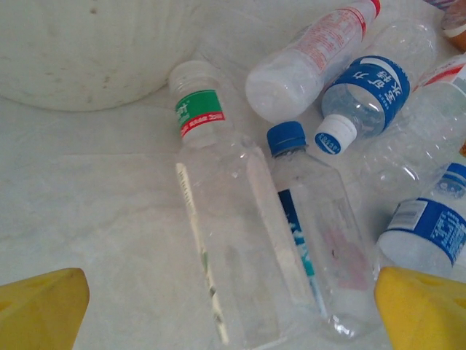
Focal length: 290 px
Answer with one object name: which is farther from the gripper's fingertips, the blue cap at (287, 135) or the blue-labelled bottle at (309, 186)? the blue cap
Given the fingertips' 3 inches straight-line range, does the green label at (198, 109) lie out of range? yes
